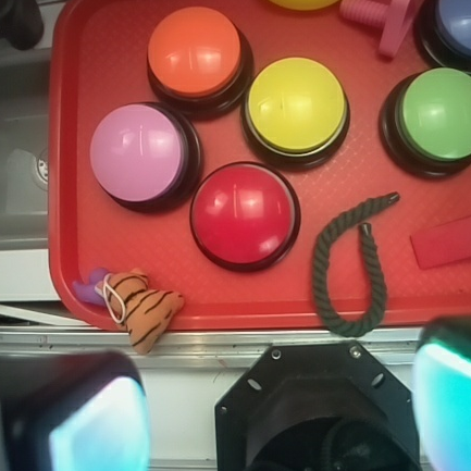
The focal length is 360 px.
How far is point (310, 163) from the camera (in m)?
0.288
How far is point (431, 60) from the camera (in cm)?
29.5
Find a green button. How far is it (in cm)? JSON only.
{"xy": [443, 116], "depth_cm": 26.2}
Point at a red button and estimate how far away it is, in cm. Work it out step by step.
Location: (244, 212)
Edge pixels: (190, 217), (297, 217)
Span in pixels = 297 - 190 = 107 px
Physical span: about 8.1 cm
Distance = focal length * physical span / span in pixels = 360 * 8.1 / 107 = 27.3 cm
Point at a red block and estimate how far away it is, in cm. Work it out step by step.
Location: (455, 240)
Edge pixels: (453, 221), (463, 259)
Span in pixels = sqrt((463 - 453)^2 + (259 - 221)^2) = 39 px
Physical span: about 3.2 cm
Distance = focal length * physical span / span in pixels = 360 * 3.2 / 39 = 29.5 cm
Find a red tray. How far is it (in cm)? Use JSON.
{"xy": [74, 274], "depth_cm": 29.1}
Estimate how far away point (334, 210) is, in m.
0.295
